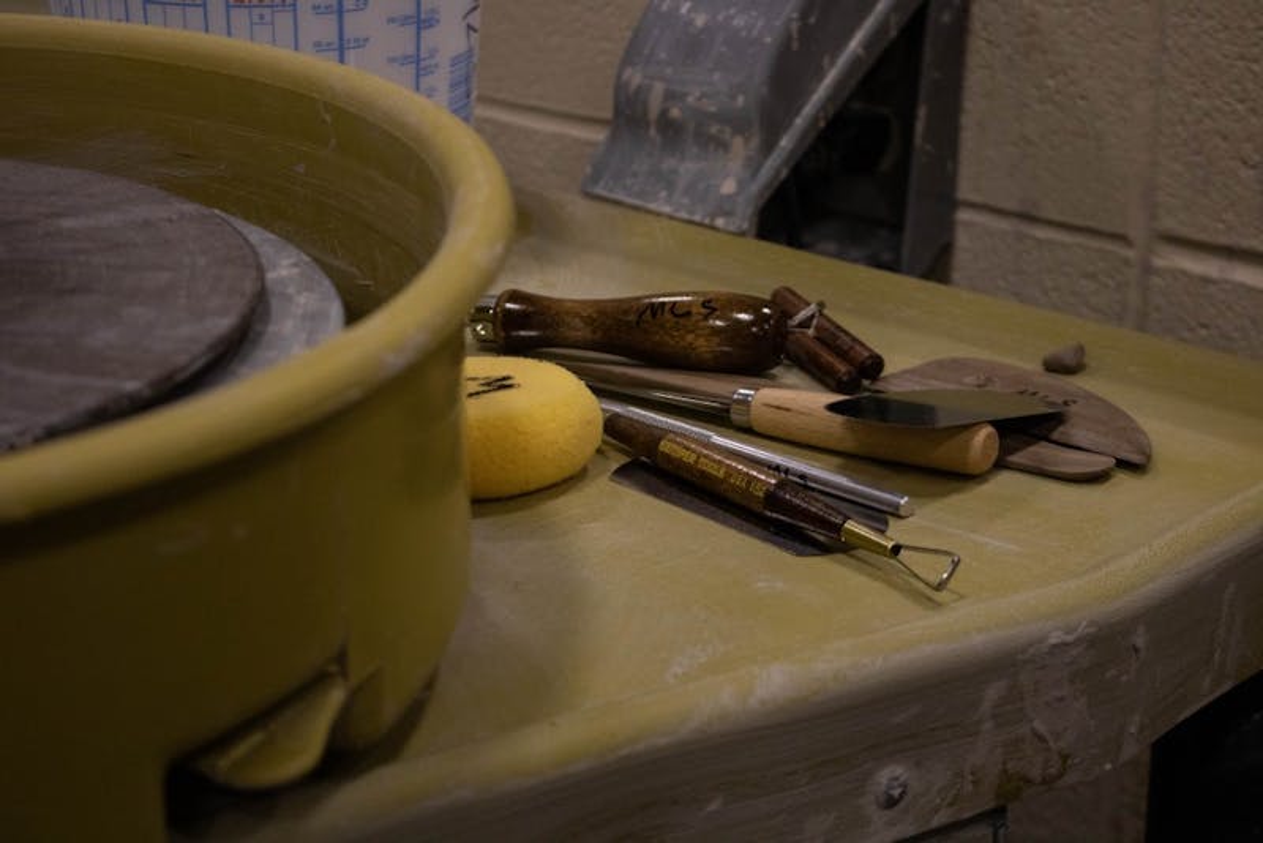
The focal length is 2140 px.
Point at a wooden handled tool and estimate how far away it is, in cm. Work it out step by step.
Pixel: (801, 417)
Endpoints: (567, 367), (993, 458)
Size in pixels = √((993 − 567)² + (458 − 367)²) = 436 px
Physical size ≈ 15.9 cm
Distance = focal length × physical size ÷ size in pixels = 2140 × 15.9 ÷ 436 = 78.0 cm
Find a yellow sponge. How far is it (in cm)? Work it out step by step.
Pixel: (526, 425)
Endpoints: (504, 496), (543, 362)
Size in pixels = √((543 − 504)² + (496 − 362)²) = 140 px
Physical size ≈ 4.8 cm
Distance = focal length × physical size ÷ size in pixels = 2140 × 4.8 ÷ 140 = 73.4 cm
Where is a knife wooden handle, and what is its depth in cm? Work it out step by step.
Pixel: (643, 329)
Endpoints: (472, 319), (782, 335)
Size in pixels = √((782 − 472)² + (335 − 319)²) = 310 px
Physical size ≈ 12.1 cm
Distance = focal length × physical size ÷ size in pixels = 2140 × 12.1 ÷ 310 = 83.5 cm
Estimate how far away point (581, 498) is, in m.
0.75
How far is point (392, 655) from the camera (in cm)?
57.4
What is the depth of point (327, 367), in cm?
52.0
